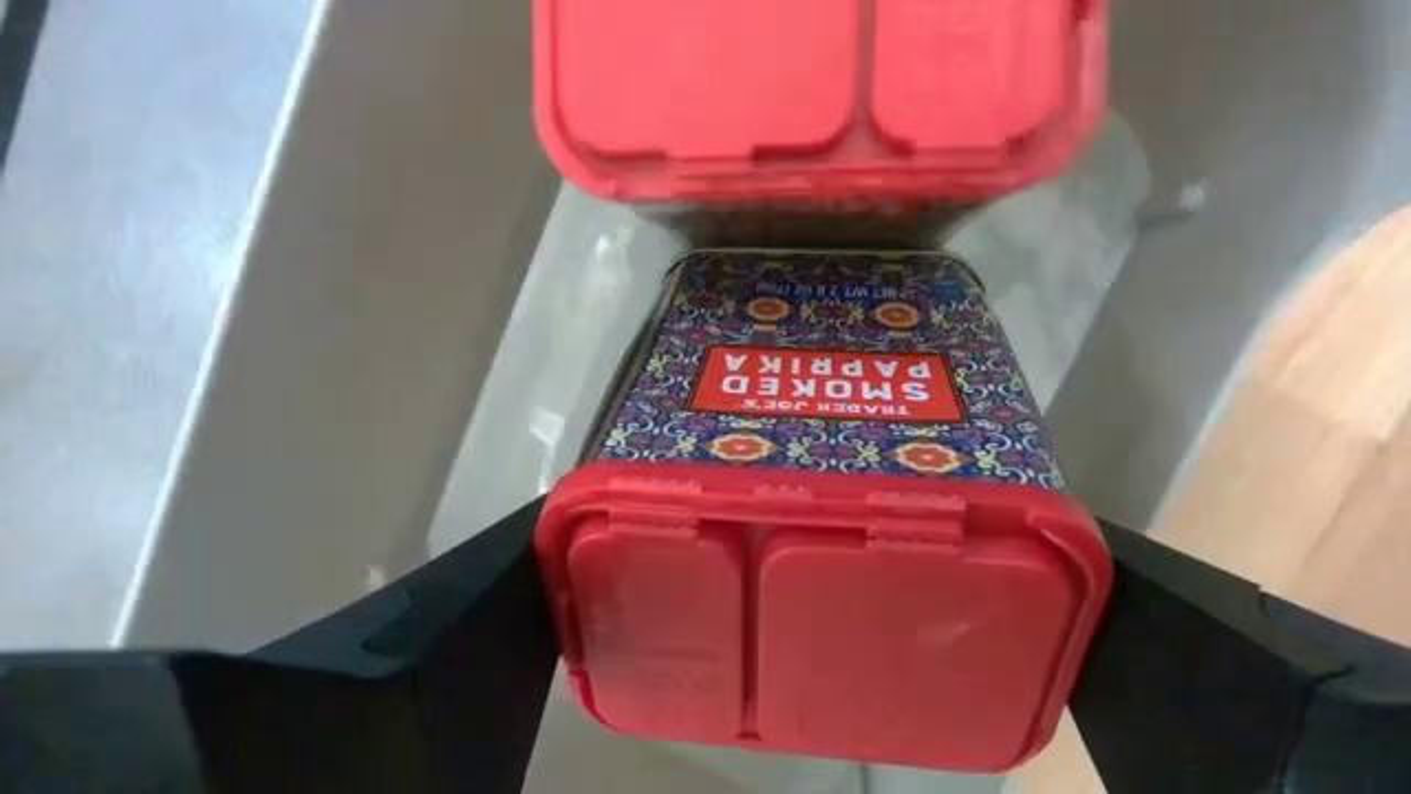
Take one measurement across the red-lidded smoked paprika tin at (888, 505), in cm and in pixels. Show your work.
Real size ≈ 5.8 cm
Edge pixels: (572, 472), (1094, 527)
Size in the image = √((1094 - 572)² + (527 - 472)²) = 525 px
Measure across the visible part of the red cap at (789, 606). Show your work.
Real size ≈ 6.3 cm
Edge pixels: (547, 581), (1089, 638)
Size in the image = √((1089 - 547)² + (638 - 581)²) = 545 px
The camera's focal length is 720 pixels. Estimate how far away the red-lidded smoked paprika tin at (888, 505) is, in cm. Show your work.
Depth = focal length × real size / size in the image = 720 × 5.8 / 525 = 8.0 cm
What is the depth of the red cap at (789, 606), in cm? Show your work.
Depth = focal length × real size / size in the image = 720 × 6.3 / 545 = 8.3 cm
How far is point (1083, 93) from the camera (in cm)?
7.8
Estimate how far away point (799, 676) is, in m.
0.09
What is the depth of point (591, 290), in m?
0.17
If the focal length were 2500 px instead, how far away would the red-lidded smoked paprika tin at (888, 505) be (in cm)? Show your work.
Depth = focal length × real size / size in the image = 2500 × 5.8 / 525 = 27.6 cm
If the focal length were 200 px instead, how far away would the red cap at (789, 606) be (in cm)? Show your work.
Depth = focal length × real size / size in the image = 200 × 6.3 / 545 = 2.3 cm
